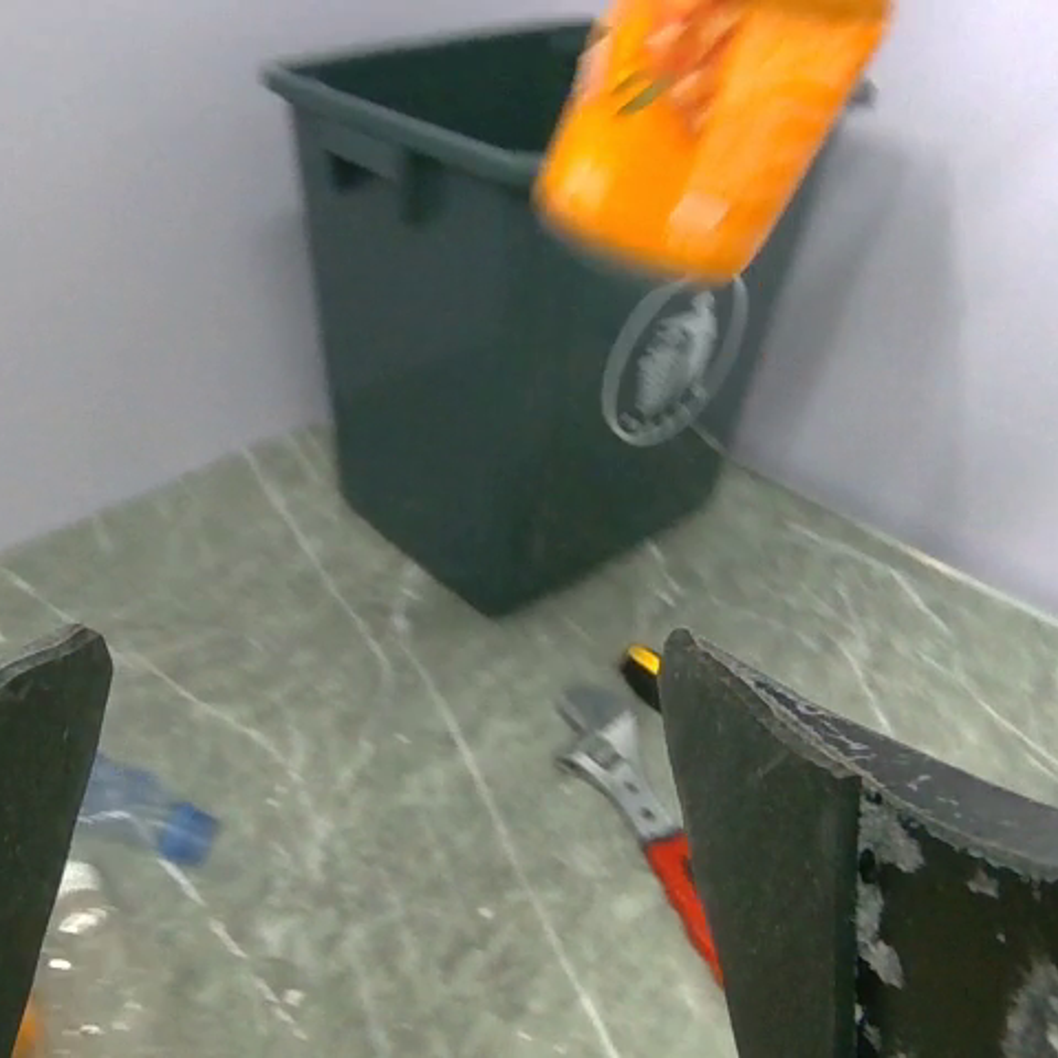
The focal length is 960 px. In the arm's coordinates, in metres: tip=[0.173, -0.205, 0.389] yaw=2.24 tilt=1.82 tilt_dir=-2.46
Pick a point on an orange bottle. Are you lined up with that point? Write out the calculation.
Orange bottle: pixel (717, 78)
Spot straight below the gripper: below the image
Error right in the image: about 0.076 m
Error up in the image: about 0.143 m
Image right, in the arm's axes = (cos(yaw), sin(yaw)) = (cos(2.24), sin(2.24)) = (-0.620, 0.784)
Image up, in the arm's axes = (-sin(yaw), cos(yaw)) = (-0.784, -0.620)
Move = error right * image right + error up * image up = 0.076 * (-0.620, 0.784) + 0.143 * (-0.784, -0.620) = (-0.159, -0.029) m
New position = tip + move = (0.173, -0.205) + (-0.159, -0.029) = (0.014, -0.234) m
Length of the move = sqrt((-0.159)^2 + (-0.029)^2) = 0.162 m
Lined up (within 0.02 m)? 0.162 >= 0.02, so no
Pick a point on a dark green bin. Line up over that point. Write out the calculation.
Dark green bin: pixel (479, 318)
Spot straight below the gripper: below the image
Error right in the image: about 0.038 m
Error up in the image: about 0.406 m
Image right, in the arm's axes = (cos(yaw), sin(yaw)) = (cos(2.24), sin(2.24)) = (-0.620, 0.784)
Image up, in the arm's axes = (-sin(yaw), cos(yaw)) = (-0.784, -0.620)
Move = error right * image right + error up * image up = 0.038 * (-0.620, 0.784) + 0.406 * (-0.784, -0.620) = (-0.342, -0.222) m
New position = tip + move = (0.173, -0.205) + (-0.342, -0.222) = (-0.169, -0.427) m
Length of the move = sqrt((-0.342)^2 + (-0.222)^2) = 0.408 m
Lined up already (within 0.02 m)? 0.408 >= 0.02, so no
